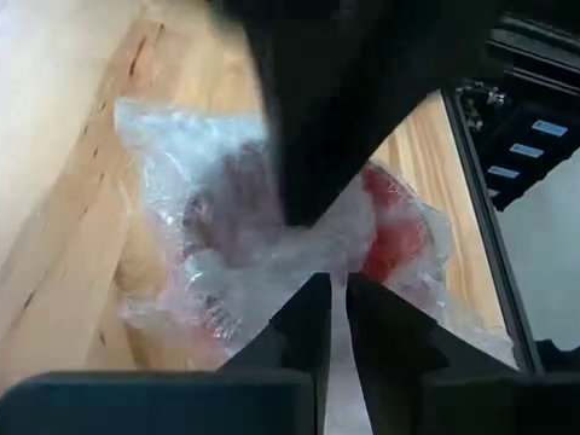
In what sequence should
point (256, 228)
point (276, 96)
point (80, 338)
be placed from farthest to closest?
point (80, 338) → point (256, 228) → point (276, 96)

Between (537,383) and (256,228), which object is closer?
(537,383)

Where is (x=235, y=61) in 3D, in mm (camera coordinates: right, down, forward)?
(-48, -138, 348)

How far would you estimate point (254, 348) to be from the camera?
64 mm

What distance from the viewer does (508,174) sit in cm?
56.0

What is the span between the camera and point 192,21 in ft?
1.198

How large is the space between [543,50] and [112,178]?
1.713ft

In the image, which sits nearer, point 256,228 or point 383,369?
point 383,369

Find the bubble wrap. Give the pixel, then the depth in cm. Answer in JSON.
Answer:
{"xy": [221, 242], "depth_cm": 13.4}

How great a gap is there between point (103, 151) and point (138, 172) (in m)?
0.027

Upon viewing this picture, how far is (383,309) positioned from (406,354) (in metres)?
0.017

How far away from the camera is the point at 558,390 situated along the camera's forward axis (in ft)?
0.110

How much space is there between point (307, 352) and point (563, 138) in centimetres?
57.6

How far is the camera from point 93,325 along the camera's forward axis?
20.2 cm

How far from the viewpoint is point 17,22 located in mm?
306

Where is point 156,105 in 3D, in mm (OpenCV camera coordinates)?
(-99, -83, 295)

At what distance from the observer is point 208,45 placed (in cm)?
35.1

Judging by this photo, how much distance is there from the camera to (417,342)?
0.215ft
